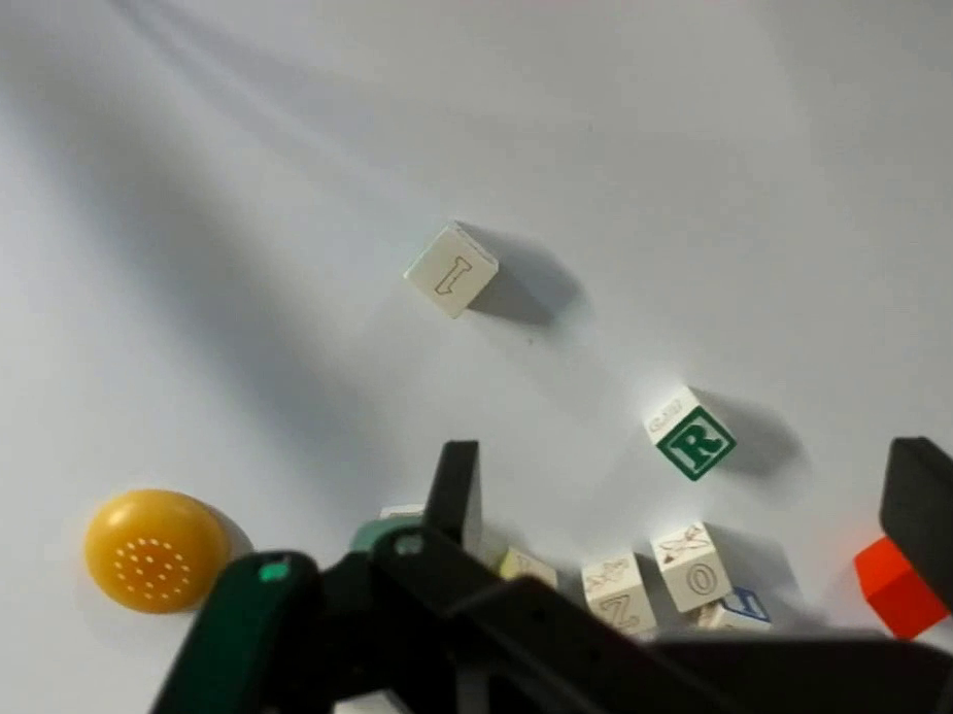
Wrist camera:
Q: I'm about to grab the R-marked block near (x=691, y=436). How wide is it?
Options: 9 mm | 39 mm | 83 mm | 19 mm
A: 39 mm
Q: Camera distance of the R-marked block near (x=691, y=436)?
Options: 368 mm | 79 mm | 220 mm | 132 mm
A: 368 mm
